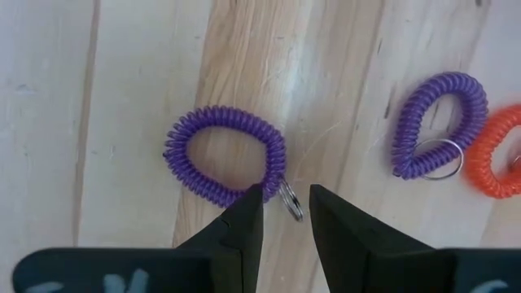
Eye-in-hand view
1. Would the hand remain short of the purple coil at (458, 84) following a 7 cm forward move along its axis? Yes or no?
no
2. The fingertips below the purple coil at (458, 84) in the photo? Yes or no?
yes
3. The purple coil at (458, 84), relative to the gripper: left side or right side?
right
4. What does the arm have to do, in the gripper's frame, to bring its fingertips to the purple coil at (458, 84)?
right 8.6 cm, then up 4.0 cm, then forward 3.5 cm
